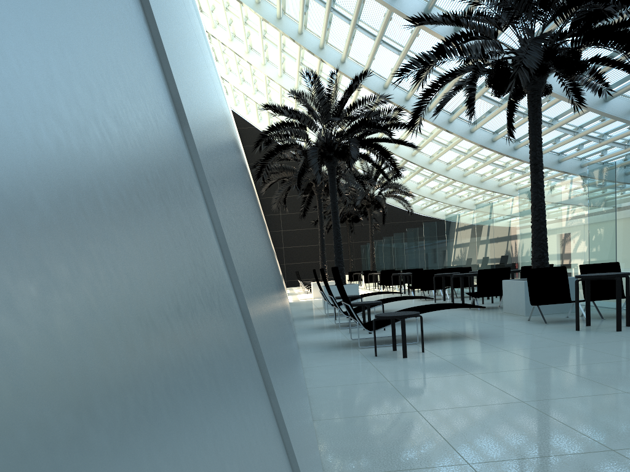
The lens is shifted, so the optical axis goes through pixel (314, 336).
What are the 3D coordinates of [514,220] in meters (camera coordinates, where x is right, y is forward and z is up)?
(5.16, 13.87, 2.99)

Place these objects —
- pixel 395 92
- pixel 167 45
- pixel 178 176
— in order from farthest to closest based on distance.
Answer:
1. pixel 395 92
2. pixel 167 45
3. pixel 178 176

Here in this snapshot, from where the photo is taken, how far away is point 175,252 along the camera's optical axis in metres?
0.75

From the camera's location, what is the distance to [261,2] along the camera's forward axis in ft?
66.6

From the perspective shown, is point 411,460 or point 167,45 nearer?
point 167,45

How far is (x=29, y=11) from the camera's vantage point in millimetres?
442

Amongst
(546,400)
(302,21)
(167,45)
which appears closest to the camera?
(167,45)

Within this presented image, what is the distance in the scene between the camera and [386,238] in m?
29.3

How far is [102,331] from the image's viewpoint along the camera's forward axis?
385 millimetres

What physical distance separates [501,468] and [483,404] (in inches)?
51.8

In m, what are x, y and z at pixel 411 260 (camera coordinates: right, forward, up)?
(4.30, 23.81, 3.32)

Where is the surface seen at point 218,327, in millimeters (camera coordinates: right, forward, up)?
(-168, 931, 14)

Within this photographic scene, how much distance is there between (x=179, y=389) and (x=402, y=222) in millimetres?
41099

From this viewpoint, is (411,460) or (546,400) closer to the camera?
(411,460)

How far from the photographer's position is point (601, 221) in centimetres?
969

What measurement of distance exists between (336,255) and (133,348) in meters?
15.4

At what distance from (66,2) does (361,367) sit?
18.2 ft

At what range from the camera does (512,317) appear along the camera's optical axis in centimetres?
981

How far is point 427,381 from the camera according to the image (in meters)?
5.06

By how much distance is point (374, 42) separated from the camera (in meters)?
17.9

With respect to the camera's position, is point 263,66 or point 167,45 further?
point 263,66

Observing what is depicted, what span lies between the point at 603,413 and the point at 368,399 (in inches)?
69.2

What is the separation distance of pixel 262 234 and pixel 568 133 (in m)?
15.9
